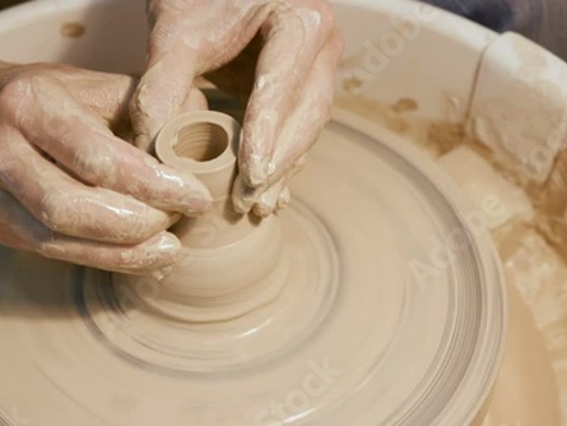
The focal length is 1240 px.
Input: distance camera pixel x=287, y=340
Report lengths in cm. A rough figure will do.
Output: The distance from the camera to pixel x=287, y=340 is 68cm.
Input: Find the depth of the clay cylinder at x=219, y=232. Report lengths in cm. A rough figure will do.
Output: The range from the camera to the clay cylinder at x=219, y=232 is 65cm.
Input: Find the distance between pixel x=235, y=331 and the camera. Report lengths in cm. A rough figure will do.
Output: In camera coordinates, pixel x=235, y=331 has a depth of 68cm.
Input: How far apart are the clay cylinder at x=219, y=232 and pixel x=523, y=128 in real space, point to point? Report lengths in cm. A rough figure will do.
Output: Between the clay cylinder at x=219, y=232 and pixel x=523, y=128, the distance is 27cm.
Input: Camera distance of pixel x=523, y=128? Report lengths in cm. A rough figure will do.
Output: The camera is separated from pixel x=523, y=128 by 81cm.
